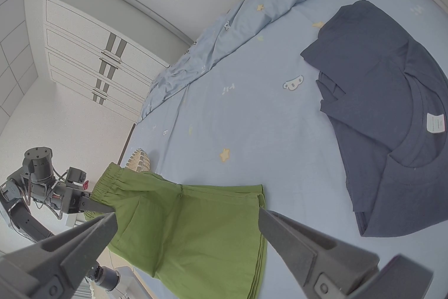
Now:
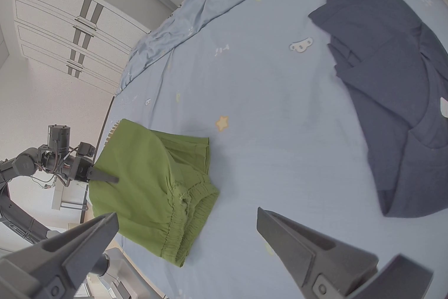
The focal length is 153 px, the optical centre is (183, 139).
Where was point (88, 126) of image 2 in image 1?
[110, 150]
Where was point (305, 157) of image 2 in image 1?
[291, 185]
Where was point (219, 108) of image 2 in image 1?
[224, 142]
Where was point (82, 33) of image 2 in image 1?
[108, 65]
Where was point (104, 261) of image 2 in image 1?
[114, 277]
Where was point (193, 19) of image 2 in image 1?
[205, 59]
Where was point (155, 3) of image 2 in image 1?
[173, 39]
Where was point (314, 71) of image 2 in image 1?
[303, 107]
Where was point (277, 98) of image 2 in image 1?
[270, 133]
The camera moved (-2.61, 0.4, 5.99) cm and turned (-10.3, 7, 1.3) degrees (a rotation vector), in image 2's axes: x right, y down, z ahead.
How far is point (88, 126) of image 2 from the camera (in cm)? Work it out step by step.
In image 1: (110, 150)
Lens distortion: too large to triangulate
Depth by eye ≈ 271.8 cm
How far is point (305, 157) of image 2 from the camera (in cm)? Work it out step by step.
In image 1: (291, 185)
Lens distortion: too large to triangulate
Depth by eye ≈ 18.7 cm
